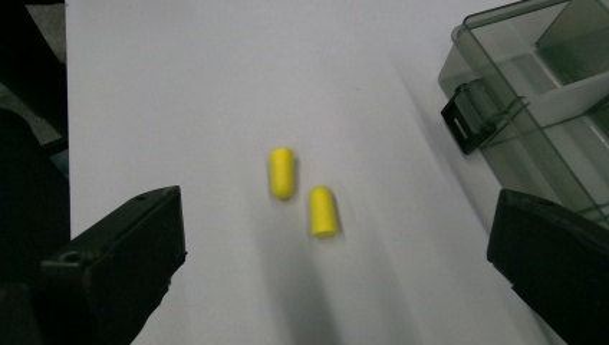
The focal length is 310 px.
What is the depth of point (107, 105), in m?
0.195
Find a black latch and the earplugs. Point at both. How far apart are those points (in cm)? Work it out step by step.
Black latch: pixel (470, 120), depth ≈ 14.6 cm
Earplugs: pixel (282, 173), depth ≈ 15.6 cm
Offset across the image ≈ 9.2 cm
Depth offset = 15.6 - 14.6 = 1.0 cm
Straight-line distance = √(offset across the image² + depth offset²) = √(9.2² + 1.0²) = 9.3 cm
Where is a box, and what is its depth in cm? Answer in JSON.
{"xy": [545, 101], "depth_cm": 13.0}
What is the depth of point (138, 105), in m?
0.193
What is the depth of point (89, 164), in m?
0.179
